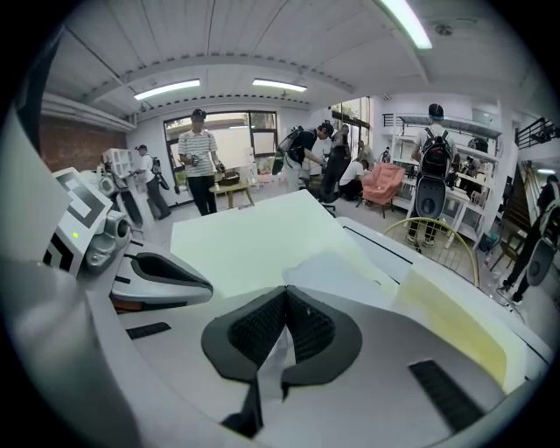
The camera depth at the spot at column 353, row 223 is 35 cm.
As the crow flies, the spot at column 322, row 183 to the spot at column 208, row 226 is 175 cm.
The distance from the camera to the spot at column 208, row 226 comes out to 24 cm.
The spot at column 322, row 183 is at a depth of 176 cm.
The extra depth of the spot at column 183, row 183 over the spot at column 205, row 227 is 290 cm.
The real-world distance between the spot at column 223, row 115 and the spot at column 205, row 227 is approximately 454 cm.
